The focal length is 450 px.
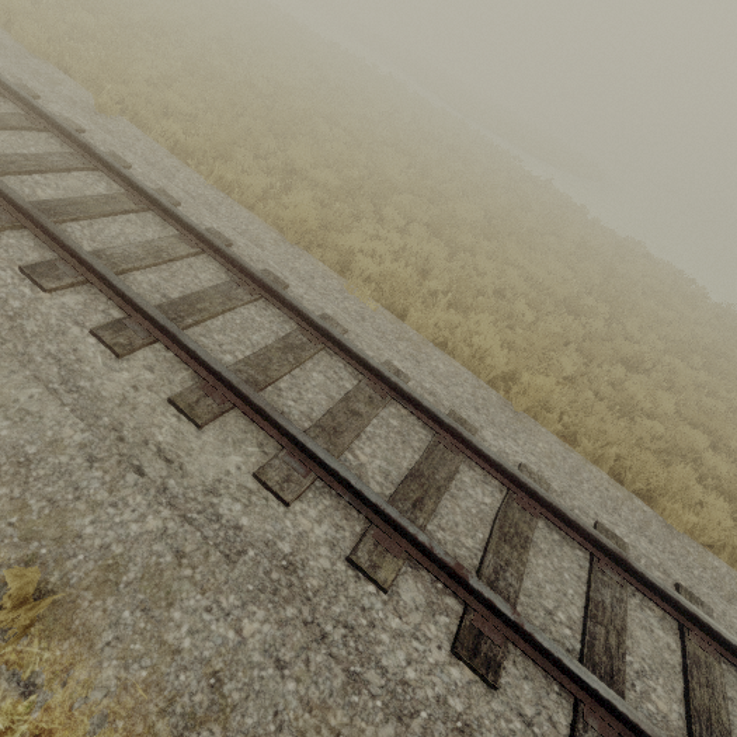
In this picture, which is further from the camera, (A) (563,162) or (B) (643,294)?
(A) (563,162)

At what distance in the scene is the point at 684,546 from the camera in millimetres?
5836

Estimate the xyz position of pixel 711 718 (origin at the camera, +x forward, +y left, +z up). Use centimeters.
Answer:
(385, -285, -292)

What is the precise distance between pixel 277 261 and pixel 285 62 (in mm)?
15397

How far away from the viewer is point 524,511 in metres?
4.67

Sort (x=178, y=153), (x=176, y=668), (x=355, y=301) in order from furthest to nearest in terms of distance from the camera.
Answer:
1. (x=178, y=153)
2. (x=355, y=301)
3. (x=176, y=668)

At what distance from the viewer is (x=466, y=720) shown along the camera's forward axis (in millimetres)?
3032

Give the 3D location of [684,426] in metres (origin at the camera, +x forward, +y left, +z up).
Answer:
(9.35, -6.29, -1.17)

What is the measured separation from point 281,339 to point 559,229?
1508 centimetres

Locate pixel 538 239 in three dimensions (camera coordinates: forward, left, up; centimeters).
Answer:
(1411, -513, 392)

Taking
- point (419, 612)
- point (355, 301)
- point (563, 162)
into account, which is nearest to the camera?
point (419, 612)

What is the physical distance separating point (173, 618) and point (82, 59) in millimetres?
11787

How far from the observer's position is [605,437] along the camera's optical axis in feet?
24.0

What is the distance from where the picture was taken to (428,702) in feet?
9.92

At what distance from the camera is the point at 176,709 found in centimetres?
248

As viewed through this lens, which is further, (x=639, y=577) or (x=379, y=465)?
(x=639, y=577)

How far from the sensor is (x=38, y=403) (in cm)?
338

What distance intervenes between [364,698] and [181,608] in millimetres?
1354

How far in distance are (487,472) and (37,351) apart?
14.5ft

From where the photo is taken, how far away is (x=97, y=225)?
5050mm

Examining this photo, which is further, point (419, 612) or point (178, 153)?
point (178, 153)

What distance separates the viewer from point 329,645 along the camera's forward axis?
306cm
